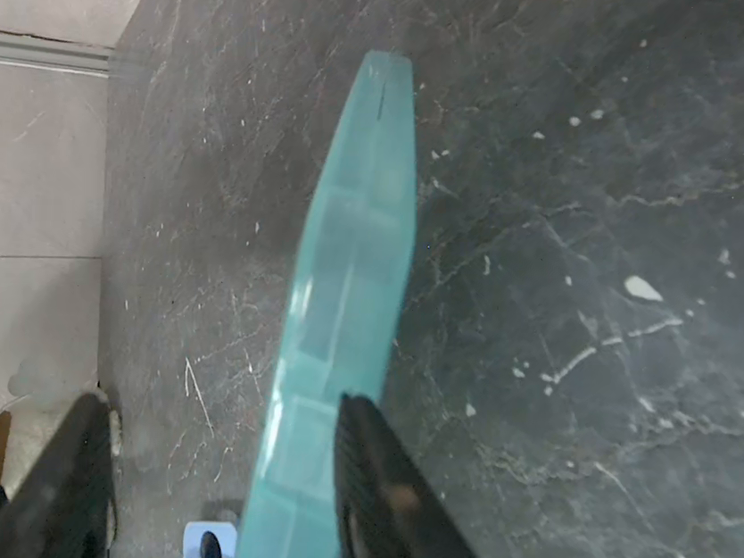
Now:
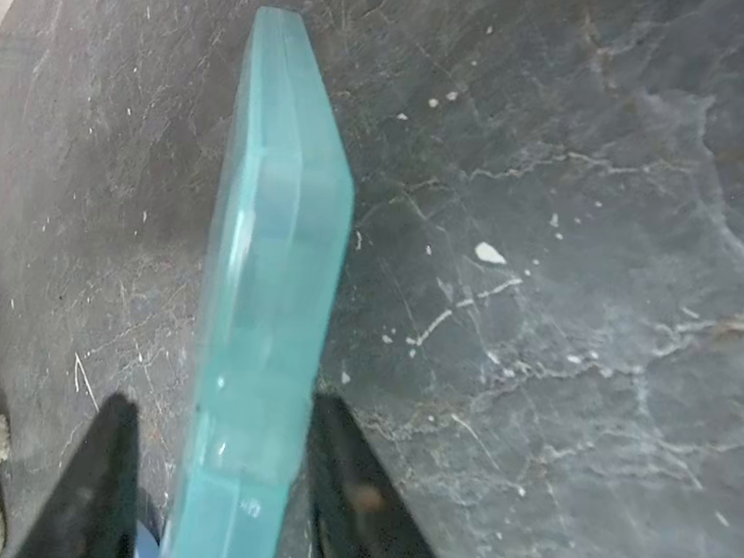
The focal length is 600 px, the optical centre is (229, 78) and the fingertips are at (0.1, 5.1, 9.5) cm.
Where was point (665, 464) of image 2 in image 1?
out of view
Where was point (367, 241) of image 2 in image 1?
[497, 266]
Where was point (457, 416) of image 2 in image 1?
[601, 465]
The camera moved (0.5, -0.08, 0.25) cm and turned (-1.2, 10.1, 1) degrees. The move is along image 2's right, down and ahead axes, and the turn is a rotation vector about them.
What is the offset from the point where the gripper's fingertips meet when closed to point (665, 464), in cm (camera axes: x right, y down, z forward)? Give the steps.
Same point in image 1: out of view, so can't triangulate
Depth ≈ 13.8 cm
Right of the camera ≈ 10.1 cm
Down from the camera ≈ 8.3 cm
From the fingertips = (right, down, depth) - fingertips = (10.1, 8.3, 13.8) - (0.1, 5.1, 9.5) = (10.0, 3.2, 4.3) cm
If I closed now, would that point be between the fingertips? no
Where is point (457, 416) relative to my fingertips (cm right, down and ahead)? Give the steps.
Same point in image 1: (601, 465)
Lens distortion: small
With the camera's turn undone = (601, 465) rotated by (1.2, -10.1, -1) degrees = (470, 410)
Shift in x = 470 - 457 = 13 px
Pixels from centre = 470 - 229 = 241 px
Depth = (focal length × move right - pixels from centre × move ahead) / shift = (600 × 0.5 - 241 × 0.25) / 13 = (300 - 60.25) / 13 = 239.75 / 13 = 18.4 cm
Right of the camera ≈ 7.1 cm
Down from the camera ≈ 9.6 cm
From the fingertips = (right, down, depth) - fingertips = (7.1, 9.6, 18.4) - (0.1, 5.1, 9.5) = (7.0, 4.5, 8.9) cm
If I closed now, would that point be between the fingertips? no
